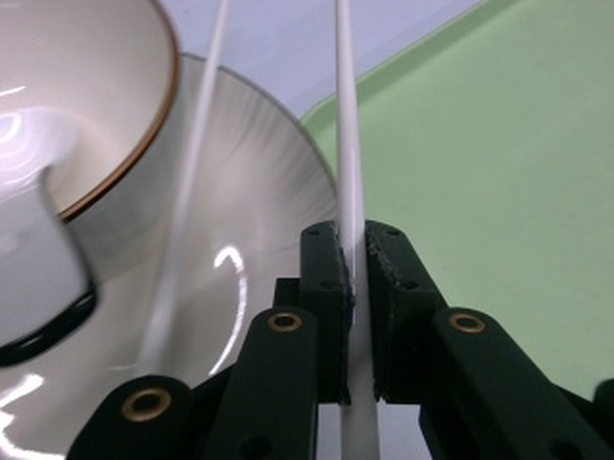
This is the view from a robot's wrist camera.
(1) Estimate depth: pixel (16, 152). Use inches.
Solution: about 5.7 in
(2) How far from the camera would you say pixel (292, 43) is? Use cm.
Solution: about 22.5 cm
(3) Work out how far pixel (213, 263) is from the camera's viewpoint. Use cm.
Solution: about 15.5 cm
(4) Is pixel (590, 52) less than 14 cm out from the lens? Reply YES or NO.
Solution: NO
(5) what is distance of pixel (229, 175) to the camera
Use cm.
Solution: about 16.8 cm
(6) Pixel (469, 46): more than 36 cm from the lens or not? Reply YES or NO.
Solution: NO
